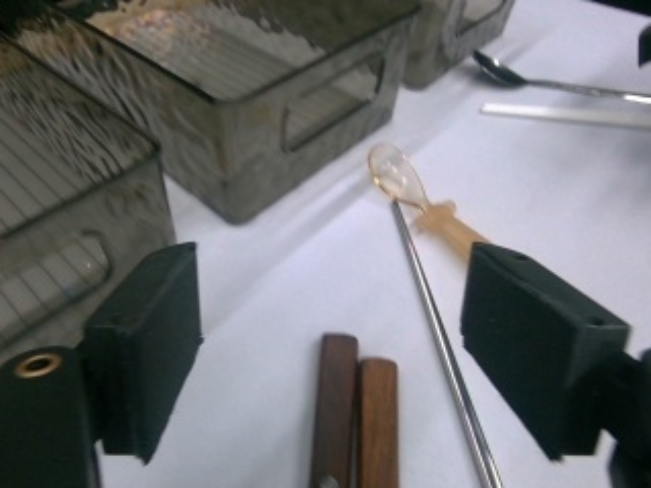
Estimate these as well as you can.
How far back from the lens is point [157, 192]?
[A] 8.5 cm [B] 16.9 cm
B
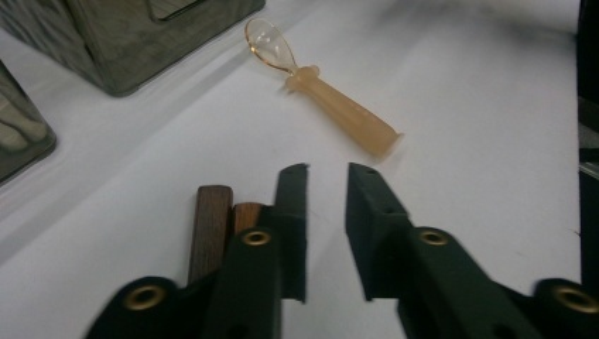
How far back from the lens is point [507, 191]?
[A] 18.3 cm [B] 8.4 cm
A
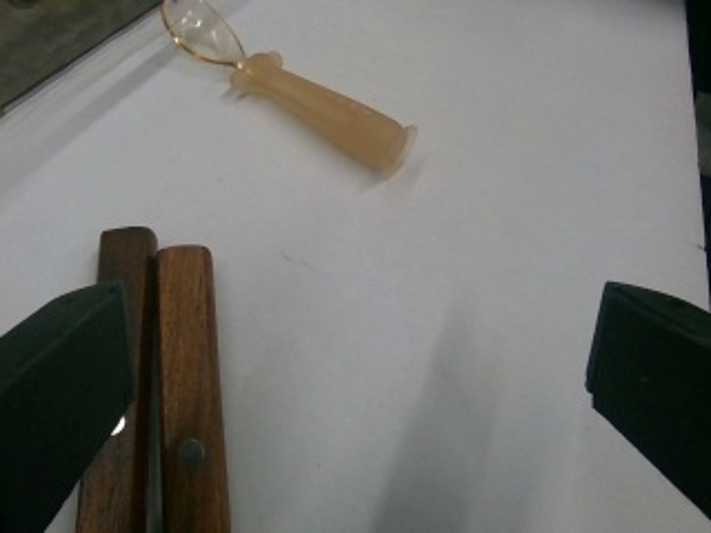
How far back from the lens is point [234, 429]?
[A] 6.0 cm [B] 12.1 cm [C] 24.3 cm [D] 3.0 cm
B
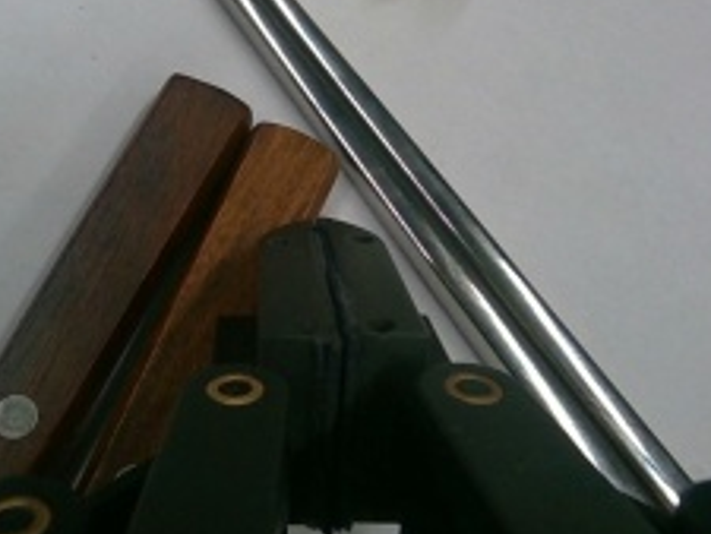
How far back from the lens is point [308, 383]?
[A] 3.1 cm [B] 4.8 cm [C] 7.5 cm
C
